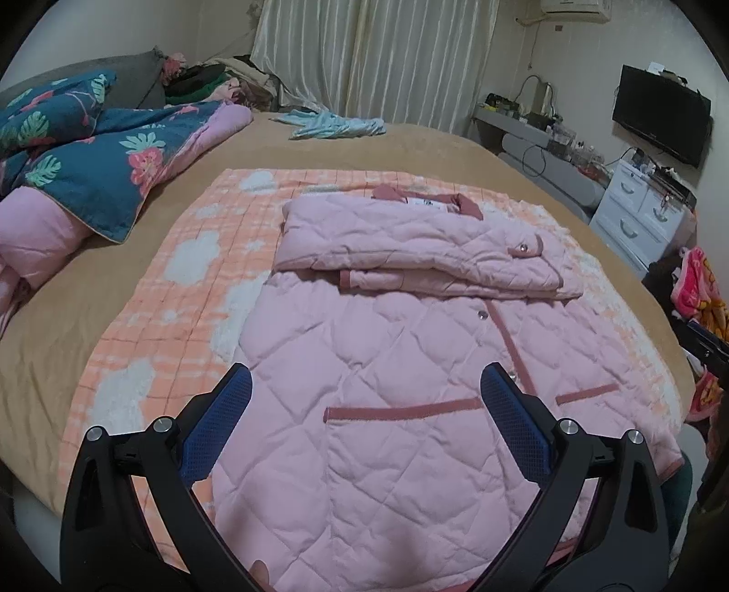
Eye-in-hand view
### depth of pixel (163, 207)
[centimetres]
51 cm

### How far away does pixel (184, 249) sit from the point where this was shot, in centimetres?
41 cm

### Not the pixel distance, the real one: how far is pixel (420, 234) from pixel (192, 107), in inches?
46 in

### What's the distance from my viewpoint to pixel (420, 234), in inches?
15 in

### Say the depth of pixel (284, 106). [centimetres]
210 cm

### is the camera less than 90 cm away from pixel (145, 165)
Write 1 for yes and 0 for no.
1

